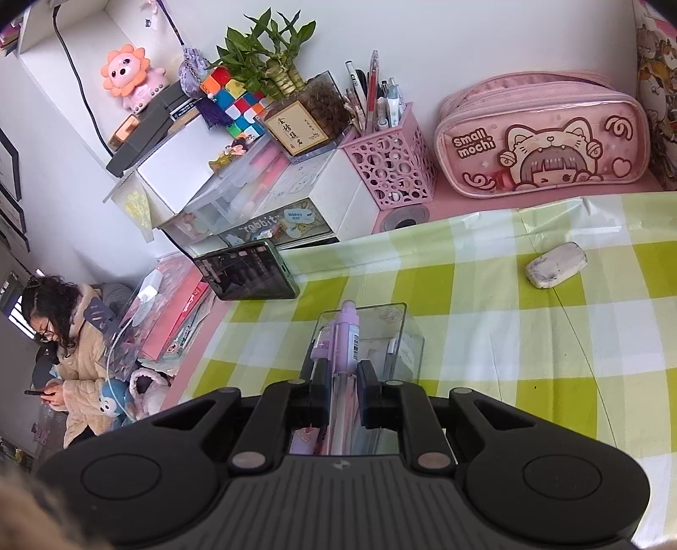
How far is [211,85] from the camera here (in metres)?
0.288

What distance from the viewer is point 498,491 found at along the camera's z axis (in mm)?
45

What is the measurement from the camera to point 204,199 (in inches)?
11.12

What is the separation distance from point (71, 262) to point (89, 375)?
24.77 inches

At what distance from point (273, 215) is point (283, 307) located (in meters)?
0.105

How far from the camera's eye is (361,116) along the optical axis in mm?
291

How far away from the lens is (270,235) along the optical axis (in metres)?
0.314

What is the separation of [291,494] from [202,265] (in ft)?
1.321

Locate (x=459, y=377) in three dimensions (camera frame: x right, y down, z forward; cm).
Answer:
(8.0, 5.6, 19.6)

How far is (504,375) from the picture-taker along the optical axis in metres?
0.179

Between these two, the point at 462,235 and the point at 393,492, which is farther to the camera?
the point at 462,235

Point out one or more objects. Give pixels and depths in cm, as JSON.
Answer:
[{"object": "box", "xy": [408, 334], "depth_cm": 20.1}, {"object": "seated person", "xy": [72, 339], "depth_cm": 80.4}]

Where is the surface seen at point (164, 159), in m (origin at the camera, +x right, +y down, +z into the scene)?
(-0.183, -0.141, 0.270)

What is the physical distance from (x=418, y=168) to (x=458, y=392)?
27.1 cm

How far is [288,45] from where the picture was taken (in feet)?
0.800

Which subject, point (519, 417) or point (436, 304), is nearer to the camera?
point (519, 417)

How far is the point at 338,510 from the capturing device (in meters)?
0.043

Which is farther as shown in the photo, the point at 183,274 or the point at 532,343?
the point at 183,274
